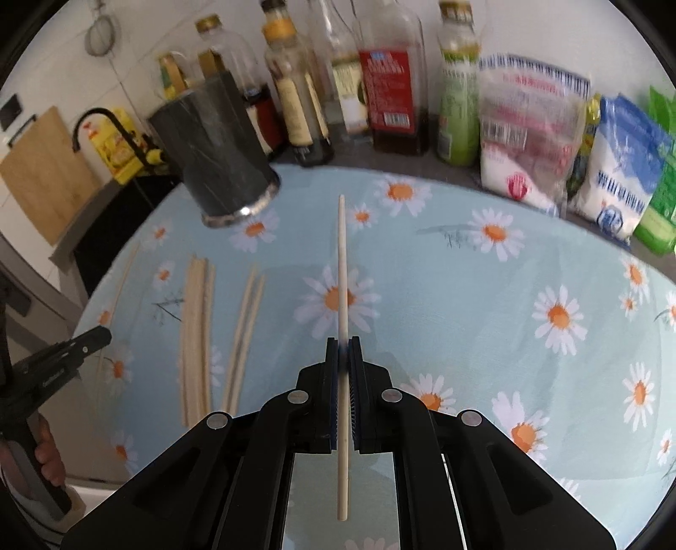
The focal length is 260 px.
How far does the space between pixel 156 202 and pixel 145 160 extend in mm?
138

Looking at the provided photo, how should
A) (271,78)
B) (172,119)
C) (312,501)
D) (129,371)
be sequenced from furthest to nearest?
(271,78) → (129,371) → (172,119) → (312,501)

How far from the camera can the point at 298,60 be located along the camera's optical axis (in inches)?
8.09

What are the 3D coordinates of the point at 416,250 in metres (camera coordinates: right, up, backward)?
(0.067, 0.026, -0.215)

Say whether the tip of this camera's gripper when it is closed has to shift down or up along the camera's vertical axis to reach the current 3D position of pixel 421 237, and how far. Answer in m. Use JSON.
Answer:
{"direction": "up", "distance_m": 0.075}

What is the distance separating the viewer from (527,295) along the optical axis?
17.0 cm

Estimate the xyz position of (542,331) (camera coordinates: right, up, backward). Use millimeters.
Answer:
(158, -38, -152)

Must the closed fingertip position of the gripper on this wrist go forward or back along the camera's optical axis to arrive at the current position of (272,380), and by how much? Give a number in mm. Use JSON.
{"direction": "forward", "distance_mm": 47}

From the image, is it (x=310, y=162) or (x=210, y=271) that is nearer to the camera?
(x=210, y=271)

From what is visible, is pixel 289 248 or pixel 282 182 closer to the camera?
pixel 289 248

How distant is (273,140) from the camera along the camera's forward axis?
34.0cm

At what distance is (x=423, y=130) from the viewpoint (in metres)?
0.271

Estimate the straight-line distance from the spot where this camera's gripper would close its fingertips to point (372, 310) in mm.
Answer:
70

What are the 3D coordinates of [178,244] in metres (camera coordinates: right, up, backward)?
(-0.208, 0.048, -0.293)

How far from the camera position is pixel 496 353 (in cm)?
15.4

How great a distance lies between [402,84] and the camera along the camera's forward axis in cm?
21.8

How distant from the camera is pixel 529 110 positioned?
152mm

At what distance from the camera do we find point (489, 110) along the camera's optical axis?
18.2 cm

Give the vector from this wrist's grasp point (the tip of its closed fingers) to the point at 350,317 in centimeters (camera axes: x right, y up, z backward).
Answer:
(0.8, 0.9, -6.4)

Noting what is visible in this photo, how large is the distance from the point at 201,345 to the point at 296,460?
127 mm

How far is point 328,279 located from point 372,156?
0.636ft

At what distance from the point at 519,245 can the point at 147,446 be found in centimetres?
39.0

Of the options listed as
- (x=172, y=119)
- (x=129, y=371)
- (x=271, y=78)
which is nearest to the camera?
(x=172, y=119)

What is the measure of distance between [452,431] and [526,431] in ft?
0.383

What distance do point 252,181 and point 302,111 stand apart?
0.102m

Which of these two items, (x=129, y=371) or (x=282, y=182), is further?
(x=282, y=182)

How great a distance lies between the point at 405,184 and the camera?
0.865 ft
